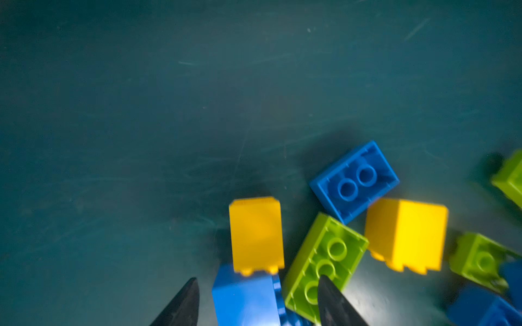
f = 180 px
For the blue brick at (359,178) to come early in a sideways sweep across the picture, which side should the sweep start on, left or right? Right.
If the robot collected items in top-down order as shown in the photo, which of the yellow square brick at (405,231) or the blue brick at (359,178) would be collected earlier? The blue brick.
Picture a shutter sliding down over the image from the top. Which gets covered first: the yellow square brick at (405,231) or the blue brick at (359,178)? The blue brick.
